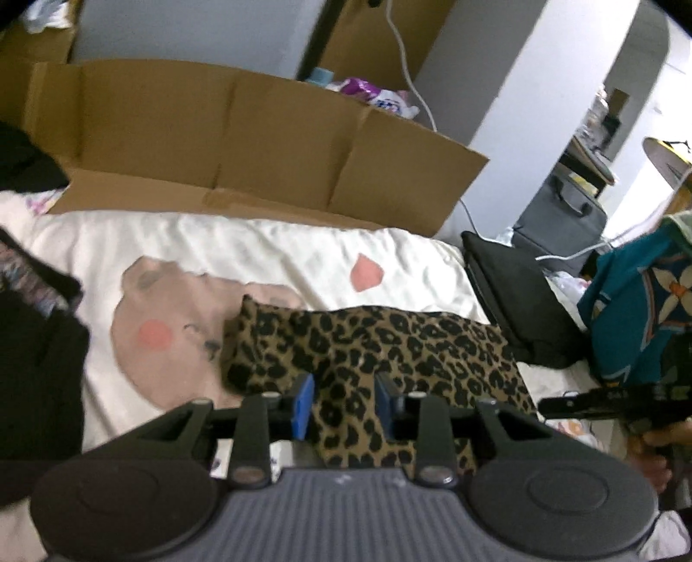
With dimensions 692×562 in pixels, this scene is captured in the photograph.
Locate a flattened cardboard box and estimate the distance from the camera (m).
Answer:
(242,134), 0.458 m

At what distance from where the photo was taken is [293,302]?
377mm

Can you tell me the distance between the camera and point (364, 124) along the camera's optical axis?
0.450 m

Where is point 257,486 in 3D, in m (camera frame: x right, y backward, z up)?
(-0.017, -0.056, -0.037)

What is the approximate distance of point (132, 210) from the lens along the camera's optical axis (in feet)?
1.237

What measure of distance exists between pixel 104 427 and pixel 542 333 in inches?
24.10

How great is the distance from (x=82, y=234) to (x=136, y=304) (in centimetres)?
14.9

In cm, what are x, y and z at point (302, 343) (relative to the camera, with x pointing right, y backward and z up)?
(-4.0, -32.0, -4.0)

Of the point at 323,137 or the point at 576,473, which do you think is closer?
the point at 576,473

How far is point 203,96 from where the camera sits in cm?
39.9

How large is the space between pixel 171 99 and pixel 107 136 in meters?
0.148

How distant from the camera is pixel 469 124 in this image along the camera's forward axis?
0.508 metres

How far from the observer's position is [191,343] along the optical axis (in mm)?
289

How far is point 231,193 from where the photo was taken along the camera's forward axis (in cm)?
52.2

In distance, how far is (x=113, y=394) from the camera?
220 millimetres

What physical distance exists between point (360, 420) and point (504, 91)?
0.582m

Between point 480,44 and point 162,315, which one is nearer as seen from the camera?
point 162,315

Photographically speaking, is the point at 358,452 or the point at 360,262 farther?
the point at 360,262
